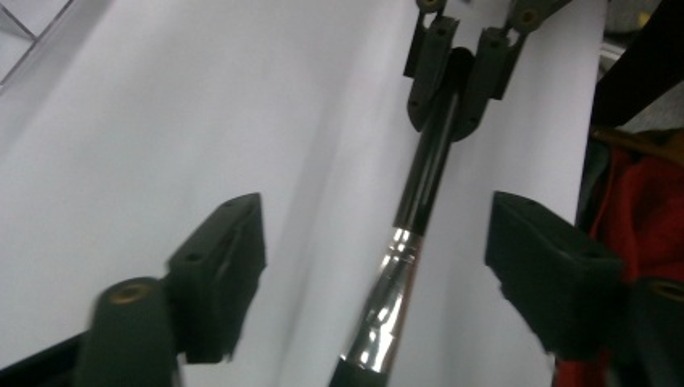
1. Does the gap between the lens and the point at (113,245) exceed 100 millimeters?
yes
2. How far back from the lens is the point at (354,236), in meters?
I'd estimate 0.183 meters.
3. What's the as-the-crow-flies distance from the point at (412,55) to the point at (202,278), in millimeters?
Close to 110 millimeters.
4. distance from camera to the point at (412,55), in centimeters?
I'd estimate 13.3 centimeters.
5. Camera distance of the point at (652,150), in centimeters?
Close to 31.6 centimeters.
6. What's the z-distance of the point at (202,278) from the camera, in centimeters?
That's 6.4 centimeters.
